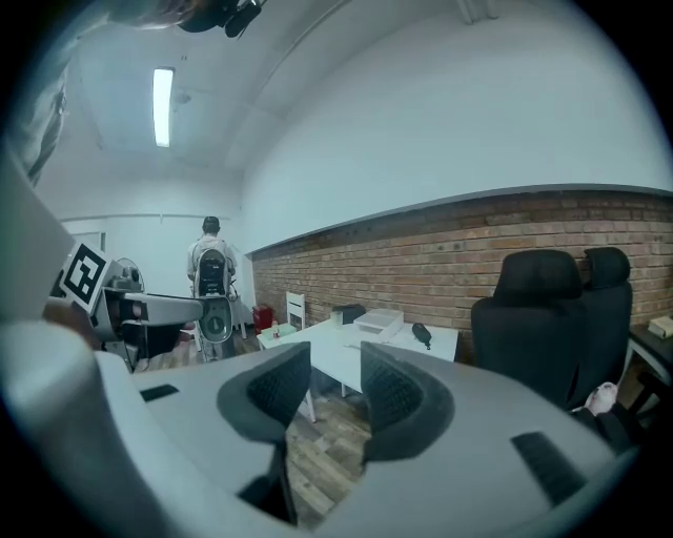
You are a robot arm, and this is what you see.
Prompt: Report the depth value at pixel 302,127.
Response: 130.6cm

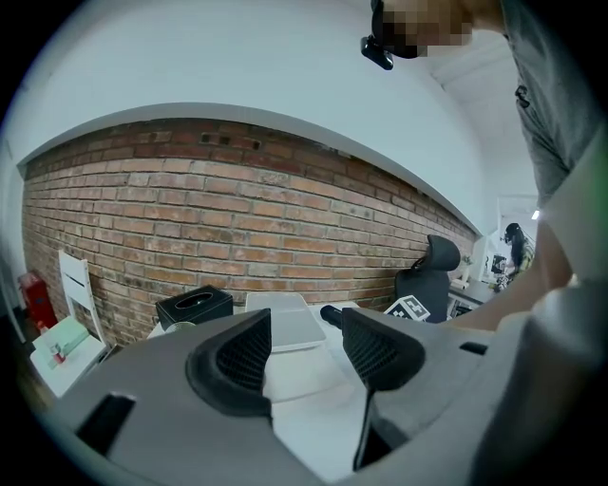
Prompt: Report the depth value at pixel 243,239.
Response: 48.6cm

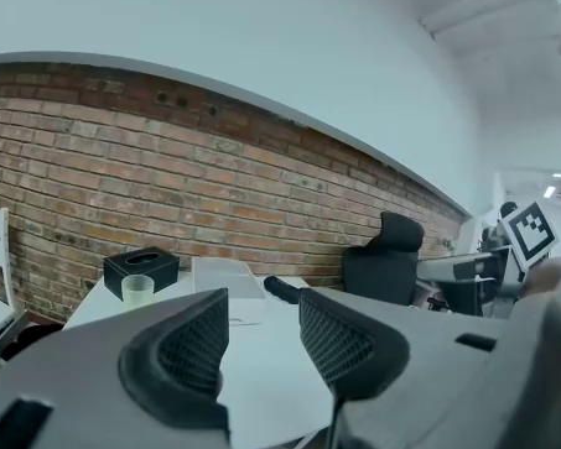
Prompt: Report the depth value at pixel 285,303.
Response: 65.1cm

